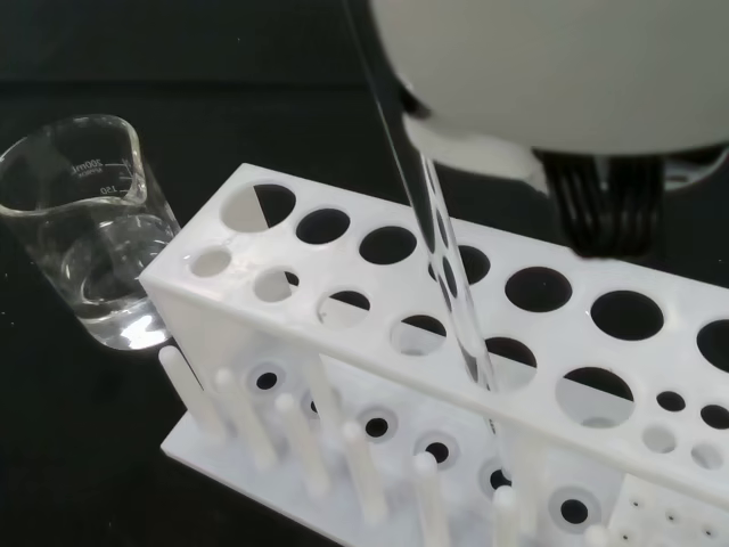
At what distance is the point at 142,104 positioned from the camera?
510 mm

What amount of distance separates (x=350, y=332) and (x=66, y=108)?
389 mm

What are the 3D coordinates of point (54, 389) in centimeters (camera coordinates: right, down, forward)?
(-15.6, 5.7, 34.9)

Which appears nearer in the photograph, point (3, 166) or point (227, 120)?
point (3, 166)

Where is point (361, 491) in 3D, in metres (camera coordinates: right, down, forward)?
(-0.002, 0.079, 0.254)

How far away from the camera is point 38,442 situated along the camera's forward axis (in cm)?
32.9

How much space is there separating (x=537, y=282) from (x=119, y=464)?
0.214 metres

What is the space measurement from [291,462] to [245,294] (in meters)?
0.088

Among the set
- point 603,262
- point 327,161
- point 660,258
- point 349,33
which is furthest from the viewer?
point 349,33

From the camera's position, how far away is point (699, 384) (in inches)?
7.89

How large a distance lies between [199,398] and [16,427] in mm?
117

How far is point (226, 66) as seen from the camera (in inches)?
20.77

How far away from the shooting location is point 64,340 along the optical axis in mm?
369

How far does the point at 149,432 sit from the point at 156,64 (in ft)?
1.080

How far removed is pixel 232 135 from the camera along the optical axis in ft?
1.540

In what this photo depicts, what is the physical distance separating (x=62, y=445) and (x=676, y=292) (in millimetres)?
271

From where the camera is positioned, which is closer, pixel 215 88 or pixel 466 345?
pixel 466 345

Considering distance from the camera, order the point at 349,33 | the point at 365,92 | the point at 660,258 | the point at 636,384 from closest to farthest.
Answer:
the point at 636,384 → the point at 660,258 → the point at 365,92 → the point at 349,33

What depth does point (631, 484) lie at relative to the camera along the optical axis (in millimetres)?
263

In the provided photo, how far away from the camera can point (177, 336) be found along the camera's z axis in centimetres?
28.9

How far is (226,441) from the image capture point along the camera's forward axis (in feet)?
1.007

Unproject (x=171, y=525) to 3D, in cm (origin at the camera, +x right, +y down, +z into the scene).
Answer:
(-8.2, 10.5, 29.2)
